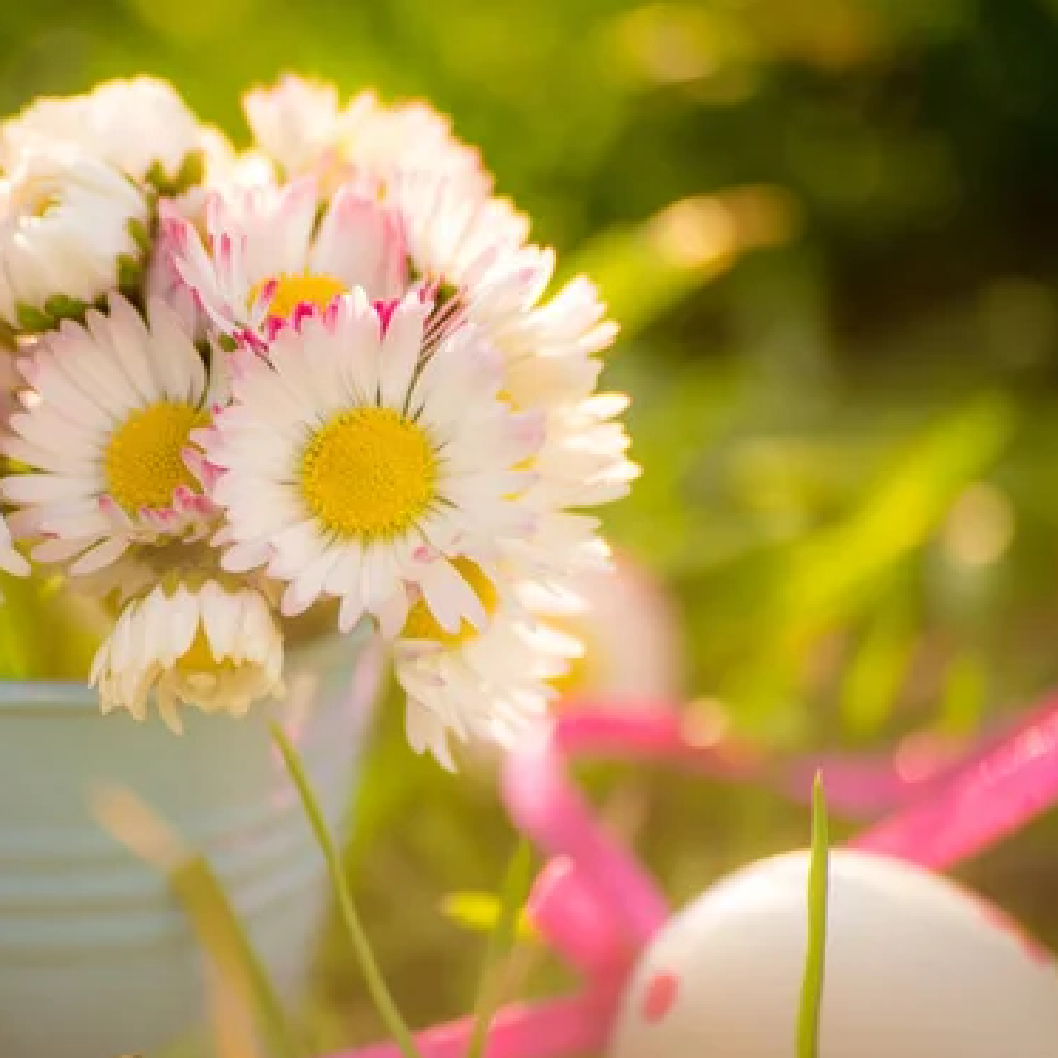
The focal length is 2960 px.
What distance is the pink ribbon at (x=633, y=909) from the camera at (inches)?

10.1 in

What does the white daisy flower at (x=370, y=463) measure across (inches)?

0.9 in

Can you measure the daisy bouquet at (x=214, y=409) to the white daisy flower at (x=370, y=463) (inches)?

0.4 in

